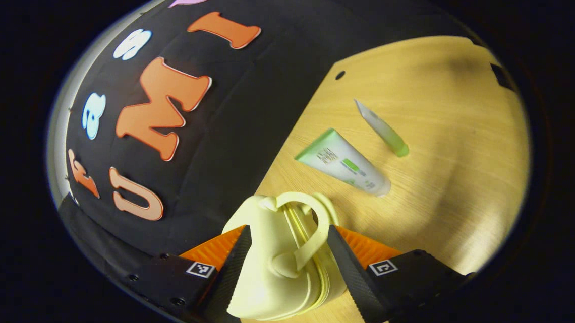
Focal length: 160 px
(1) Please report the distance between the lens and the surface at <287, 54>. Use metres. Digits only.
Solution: 0.509
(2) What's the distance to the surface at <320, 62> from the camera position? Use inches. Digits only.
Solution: 20.8
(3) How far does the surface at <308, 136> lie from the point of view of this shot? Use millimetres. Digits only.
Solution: 518
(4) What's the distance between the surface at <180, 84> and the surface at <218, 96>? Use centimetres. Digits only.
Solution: 15.8
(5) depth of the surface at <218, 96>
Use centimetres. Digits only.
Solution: 48.7
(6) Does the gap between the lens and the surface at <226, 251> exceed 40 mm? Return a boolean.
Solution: true
